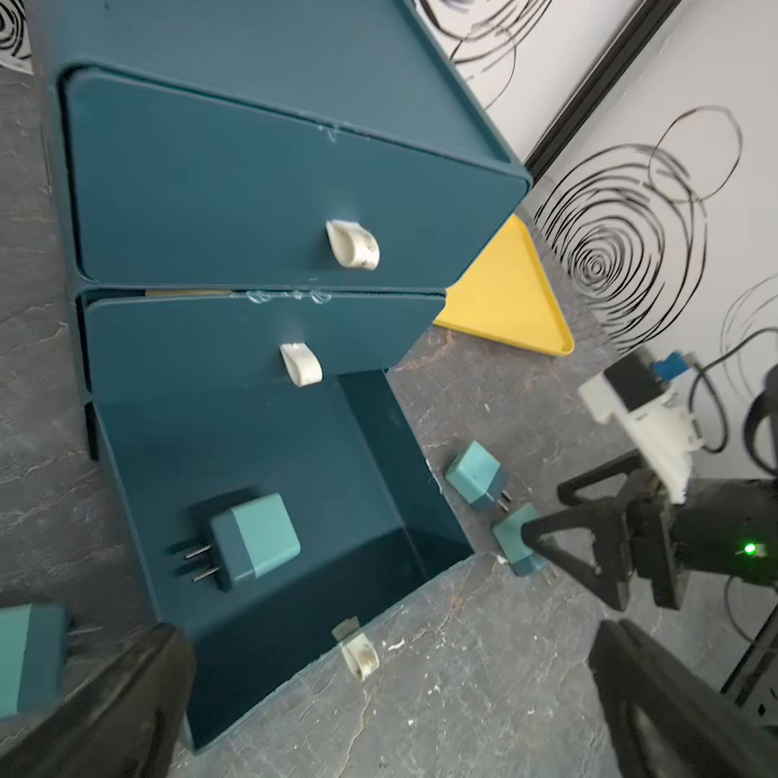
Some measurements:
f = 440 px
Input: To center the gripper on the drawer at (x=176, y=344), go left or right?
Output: Left for the drawer at (x=176, y=344).
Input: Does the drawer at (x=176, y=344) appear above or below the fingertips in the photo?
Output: The drawer at (x=176, y=344) appears above the fingertips in the photo.
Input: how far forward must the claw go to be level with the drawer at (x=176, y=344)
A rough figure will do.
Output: Approximately 0.12 m.
